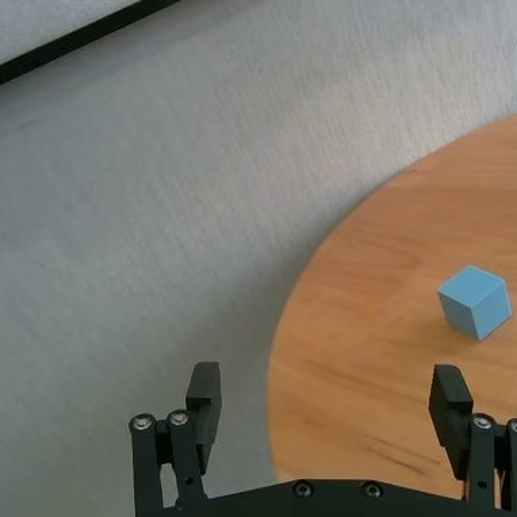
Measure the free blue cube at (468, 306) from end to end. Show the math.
True size ≈ 4.5 cm
Edge pixels: (449, 322), (503, 278)
Apparent size = √((503 - 449)² + (322 - 278)²) = 70 px
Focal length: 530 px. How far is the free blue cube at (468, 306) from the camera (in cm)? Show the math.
Depth = focal length · true size / apparent size = 530 · 4.5 / 70 = 34.1 cm
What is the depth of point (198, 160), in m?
0.495
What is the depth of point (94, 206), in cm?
47.9
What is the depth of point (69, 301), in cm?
50.4
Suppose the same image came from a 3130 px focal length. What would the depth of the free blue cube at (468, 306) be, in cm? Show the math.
Depth = focal length · true size / apparent size = 3130 · 4.5 / 70 = 201.2 cm
